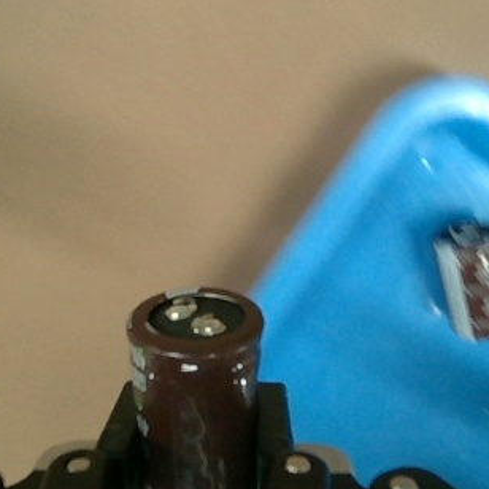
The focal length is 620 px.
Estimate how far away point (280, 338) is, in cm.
30.1
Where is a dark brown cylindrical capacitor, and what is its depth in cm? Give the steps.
Pixel: (196, 338)
Opposite edges: (143, 434), (253, 434)
Span in the image = 253 − 143 = 110 px
Real span ≈ 2.3 cm
Distance = focal length × real span ÷ span in the image = 620 × 2.3 ÷ 110 = 13.0 cm
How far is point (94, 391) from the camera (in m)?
0.315
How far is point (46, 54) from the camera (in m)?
0.272
